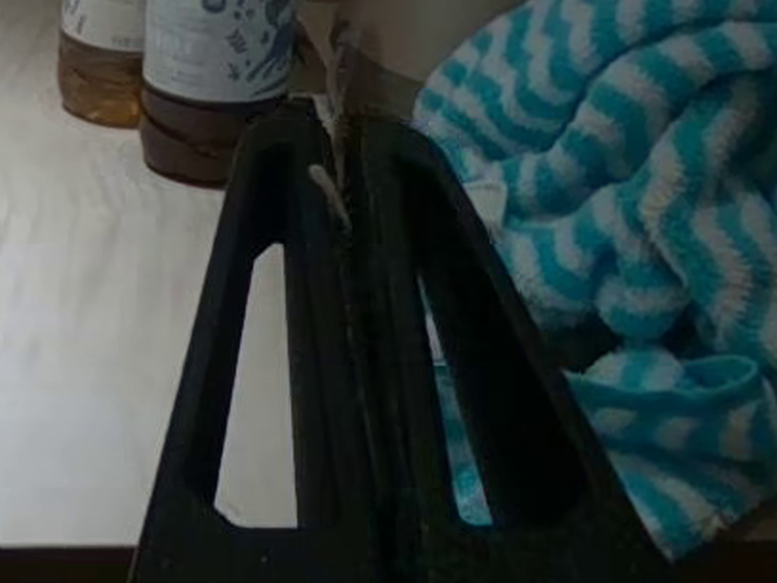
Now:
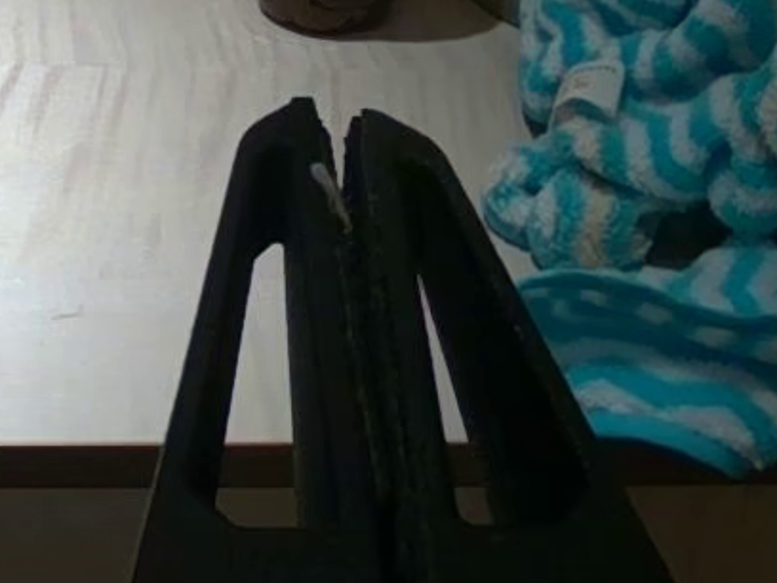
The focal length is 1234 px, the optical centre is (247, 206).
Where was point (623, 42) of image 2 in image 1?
[504, 165]
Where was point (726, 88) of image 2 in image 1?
[606, 197]
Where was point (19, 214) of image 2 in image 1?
out of view
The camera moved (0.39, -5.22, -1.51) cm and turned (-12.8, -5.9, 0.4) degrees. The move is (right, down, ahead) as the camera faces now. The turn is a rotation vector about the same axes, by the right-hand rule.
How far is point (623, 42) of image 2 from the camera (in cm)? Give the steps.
In image 1: (504, 165)
Lens distortion: small
Without the rotation = (504, 165) rotated by (12.8, 5.9, -0.4) degrees = (650, -126)
Parallax in y = -126 − 42 = -168 px
Pixels from centre = -126 − 206 = -332 px
Depth = (focal length × move down − pixels from centre × move ahead) / parallax = (1234 × (-5.22) − (-332) × (-1.51)) / (-168) = (-6441.48 − 501.32) / (-168) = -6942.8 / (-168) = 41.3 cm
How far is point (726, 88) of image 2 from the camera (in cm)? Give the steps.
In image 1: (606, 197)
Lens distortion: small
Without the rotation = (606, 197) rotated by (12.8, 5.9, -0.4) degrees = (760, -93)
Parallax in y = -93 − 88 = -181 px
Pixels from centre = -93 − 206 = -299 px
Depth = (focal length × move down − pixels from centre × move ahead) / parallax = (1234 × (-5.22) − (-299) × (-1.51)) / (-181) = (-6441.48 − 451.49) / (-181) = -6892.97 / (-181) = 38.1 cm
